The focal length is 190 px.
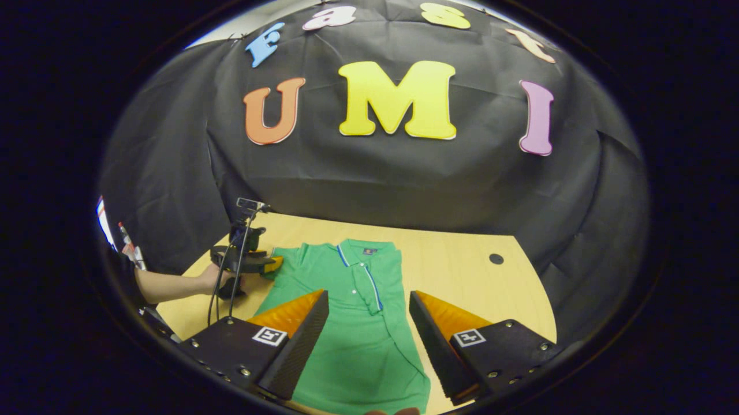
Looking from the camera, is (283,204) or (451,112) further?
(283,204)

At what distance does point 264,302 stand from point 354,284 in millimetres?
235

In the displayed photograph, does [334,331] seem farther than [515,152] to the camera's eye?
No

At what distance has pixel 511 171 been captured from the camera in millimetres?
453

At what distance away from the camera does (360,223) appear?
2.263ft

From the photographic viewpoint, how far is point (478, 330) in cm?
6.4

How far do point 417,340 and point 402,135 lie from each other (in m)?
0.59

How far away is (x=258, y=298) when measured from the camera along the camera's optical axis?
34.8cm

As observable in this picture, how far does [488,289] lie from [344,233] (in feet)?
1.63

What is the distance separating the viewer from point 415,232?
24.82 inches

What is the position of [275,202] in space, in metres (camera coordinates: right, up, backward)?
(-0.411, 0.050, -0.717)

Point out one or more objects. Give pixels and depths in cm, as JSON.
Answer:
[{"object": "shirt", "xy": [346, 334], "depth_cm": 29.4}]

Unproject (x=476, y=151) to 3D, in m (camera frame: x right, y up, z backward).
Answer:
(0.315, 0.206, -0.460)

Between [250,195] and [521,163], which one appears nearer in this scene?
[521,163]

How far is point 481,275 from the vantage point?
427 millimetres

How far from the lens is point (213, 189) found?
56.0 cm

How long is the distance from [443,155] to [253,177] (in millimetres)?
745

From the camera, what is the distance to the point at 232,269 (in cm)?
26.3
